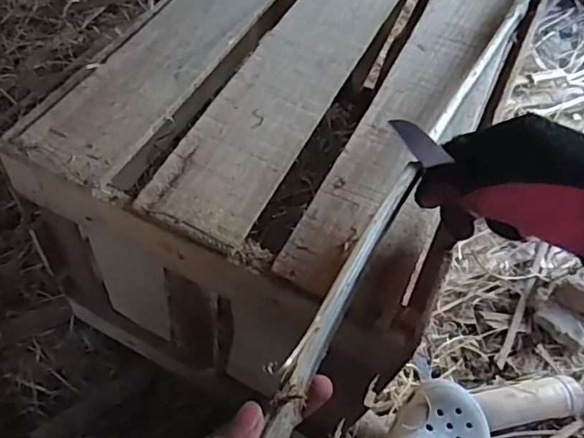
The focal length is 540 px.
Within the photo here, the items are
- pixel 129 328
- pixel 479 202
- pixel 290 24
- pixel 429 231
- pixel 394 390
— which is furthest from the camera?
pixel 394 390

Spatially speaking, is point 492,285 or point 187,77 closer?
point 187,77

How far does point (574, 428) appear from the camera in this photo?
2.732 ft

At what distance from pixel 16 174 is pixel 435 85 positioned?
0.398m

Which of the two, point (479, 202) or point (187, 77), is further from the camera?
point (187, 77)

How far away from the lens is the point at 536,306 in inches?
35.91

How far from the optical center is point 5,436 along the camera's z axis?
71.1 centimetres

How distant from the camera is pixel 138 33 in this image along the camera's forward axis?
53.5cm

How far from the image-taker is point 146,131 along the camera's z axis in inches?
17.85

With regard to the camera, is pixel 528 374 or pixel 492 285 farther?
pixel 492 285

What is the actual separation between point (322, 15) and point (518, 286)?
0.591 m

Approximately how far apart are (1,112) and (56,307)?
1.237ft

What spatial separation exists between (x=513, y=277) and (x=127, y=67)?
720 mm

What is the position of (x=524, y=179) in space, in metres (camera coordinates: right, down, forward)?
(0.138, -0.024, 0.342)

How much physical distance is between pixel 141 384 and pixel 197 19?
18.24 inches

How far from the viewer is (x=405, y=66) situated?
1.813ft

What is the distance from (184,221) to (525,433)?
66.6 cm

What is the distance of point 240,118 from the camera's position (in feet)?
1.560

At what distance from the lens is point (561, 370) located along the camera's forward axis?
2.858 feet

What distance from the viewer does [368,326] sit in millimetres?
378

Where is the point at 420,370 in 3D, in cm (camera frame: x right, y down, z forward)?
(19.1, 23.0, 83.7)

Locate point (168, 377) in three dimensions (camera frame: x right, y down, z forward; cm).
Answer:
(-16.3, 20.8, 68.4)

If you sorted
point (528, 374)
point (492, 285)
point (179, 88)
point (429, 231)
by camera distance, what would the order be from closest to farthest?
point (429, 231) → point (179, 88) → point (528, 374) → point (492, 285)
